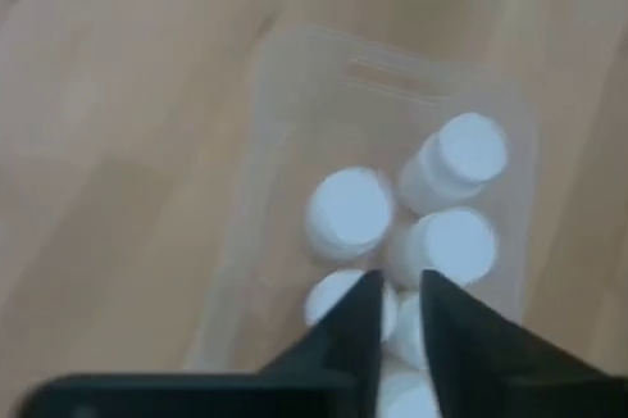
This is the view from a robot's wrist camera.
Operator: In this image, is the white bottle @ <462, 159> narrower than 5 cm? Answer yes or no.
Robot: Yes.
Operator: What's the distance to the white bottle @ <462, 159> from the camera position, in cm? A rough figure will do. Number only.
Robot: 20
